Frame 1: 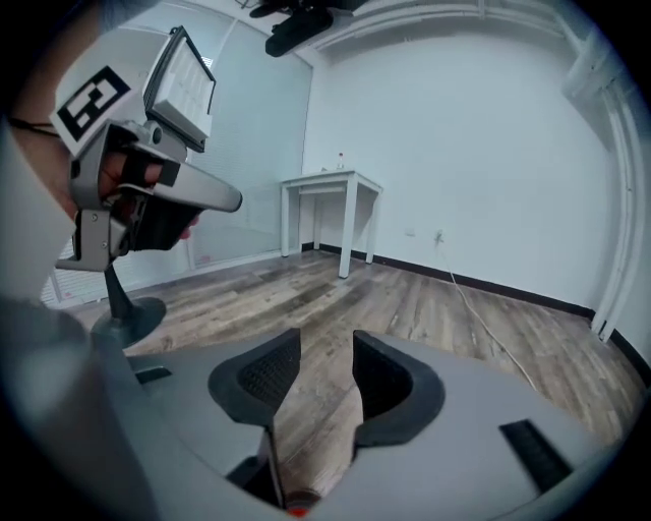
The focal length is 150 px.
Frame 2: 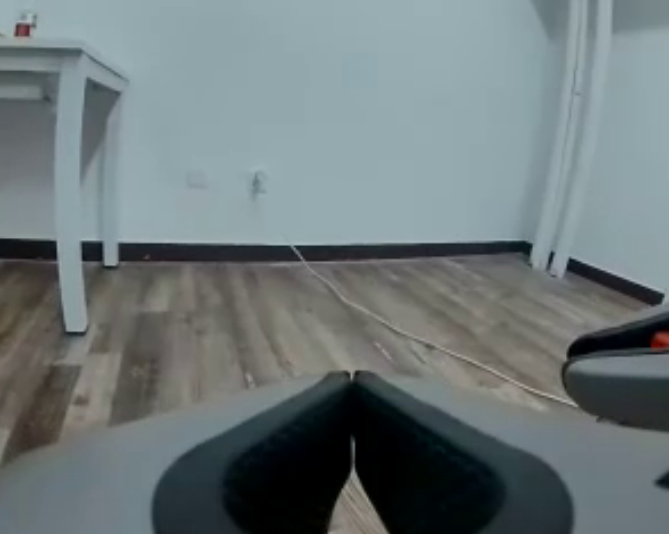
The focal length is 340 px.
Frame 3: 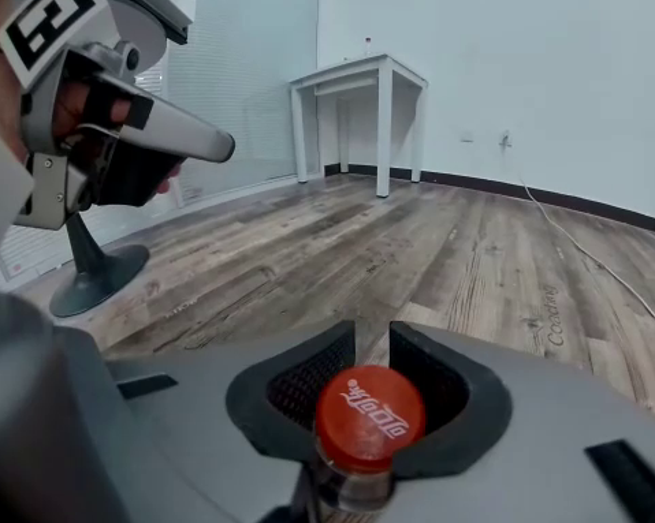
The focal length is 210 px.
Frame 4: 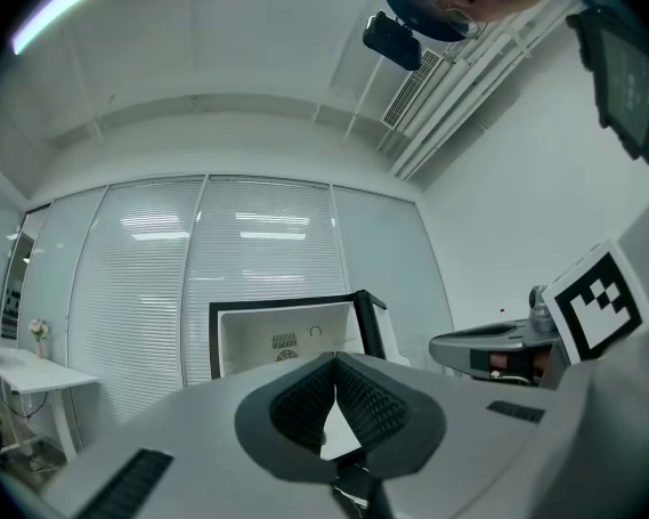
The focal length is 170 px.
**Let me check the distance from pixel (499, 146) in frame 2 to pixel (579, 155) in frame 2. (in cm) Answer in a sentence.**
My estimate is 51cm.

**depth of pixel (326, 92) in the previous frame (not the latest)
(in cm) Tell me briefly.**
Estimated at 107cm.

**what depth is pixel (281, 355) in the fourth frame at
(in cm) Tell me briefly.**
Maybe 54cm.

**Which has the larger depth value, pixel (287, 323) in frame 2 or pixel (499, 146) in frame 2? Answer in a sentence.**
Pixel (499, 146) in frame 2 is more distant.

